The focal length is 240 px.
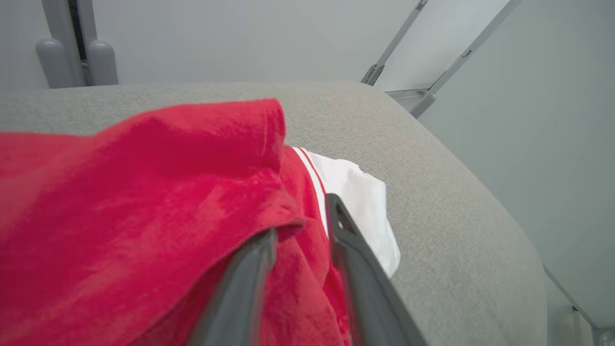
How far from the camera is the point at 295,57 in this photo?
73.5 cm

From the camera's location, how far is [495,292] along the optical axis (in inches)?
11.62

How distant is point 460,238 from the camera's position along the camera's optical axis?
0.32 metres

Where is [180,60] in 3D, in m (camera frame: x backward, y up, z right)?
(-0.532, 0.277, -0.291)

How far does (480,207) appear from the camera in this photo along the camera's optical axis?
419 mm

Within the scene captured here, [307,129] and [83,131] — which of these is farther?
[307,129]

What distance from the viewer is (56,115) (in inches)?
6.11

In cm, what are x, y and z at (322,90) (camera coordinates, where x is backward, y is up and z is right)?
(-39.6, 15.4, 2.4)

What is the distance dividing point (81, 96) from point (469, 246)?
1.495 ft

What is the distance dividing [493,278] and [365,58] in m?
0.89

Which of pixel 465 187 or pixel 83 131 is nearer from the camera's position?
pixel 83 131

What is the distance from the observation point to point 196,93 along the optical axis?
239mm

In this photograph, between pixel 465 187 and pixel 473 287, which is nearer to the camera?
pixel 473 287

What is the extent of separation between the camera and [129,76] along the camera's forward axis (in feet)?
1.60

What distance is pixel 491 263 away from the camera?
0.33 meters

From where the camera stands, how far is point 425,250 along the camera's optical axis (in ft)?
0.86

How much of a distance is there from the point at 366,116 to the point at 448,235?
229 mm

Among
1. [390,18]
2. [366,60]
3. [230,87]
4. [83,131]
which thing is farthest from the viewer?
[366,60]

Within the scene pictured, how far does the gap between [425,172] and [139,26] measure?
0.59 metres

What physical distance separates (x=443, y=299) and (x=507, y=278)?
17.8cm

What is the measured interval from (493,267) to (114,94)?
0.49 m

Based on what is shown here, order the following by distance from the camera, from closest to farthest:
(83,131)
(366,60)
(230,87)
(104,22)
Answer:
(83,131) → (230,87) → (104,22) → (366,60)

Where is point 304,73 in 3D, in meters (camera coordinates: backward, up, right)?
(-0.820, 0.379, -0.012)
